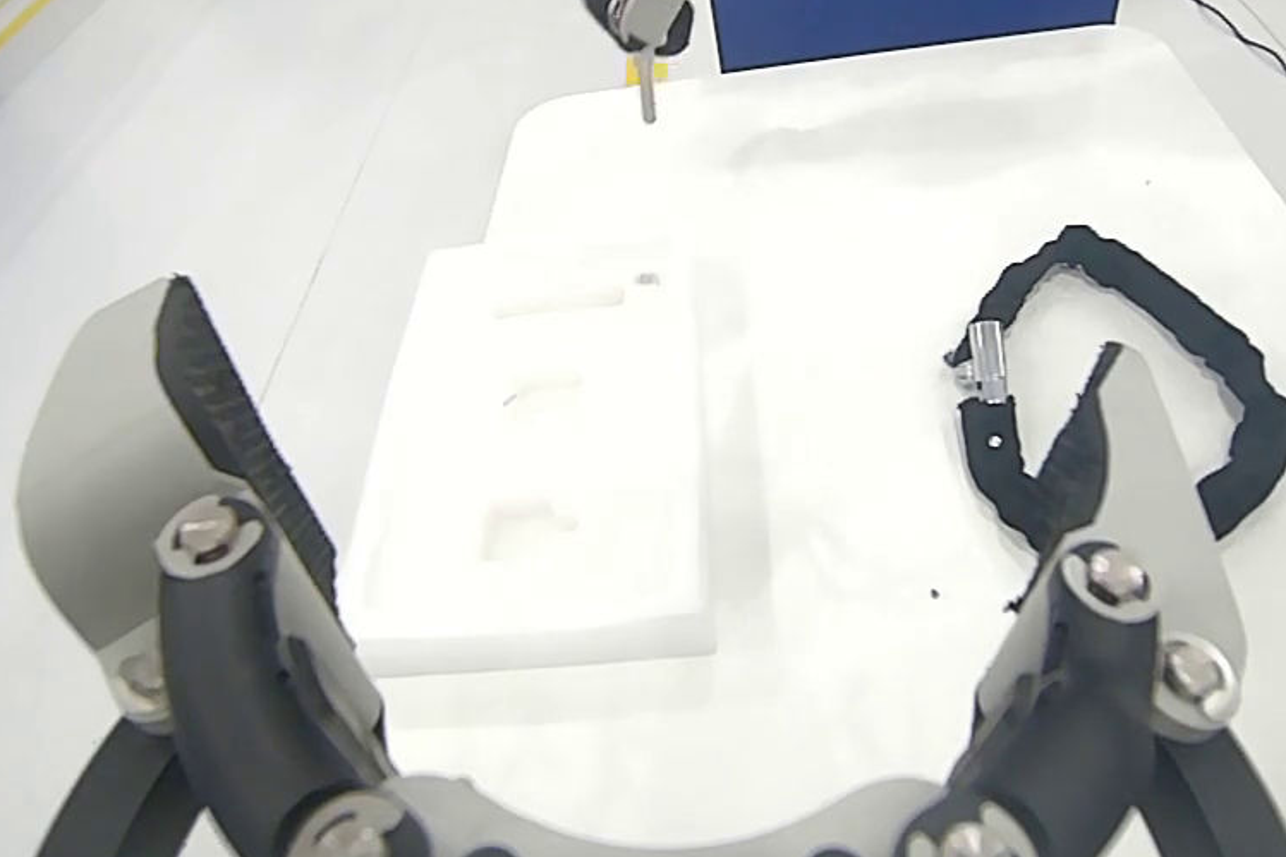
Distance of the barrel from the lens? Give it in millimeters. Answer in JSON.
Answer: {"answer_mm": 476}
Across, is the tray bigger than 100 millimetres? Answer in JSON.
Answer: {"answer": true}
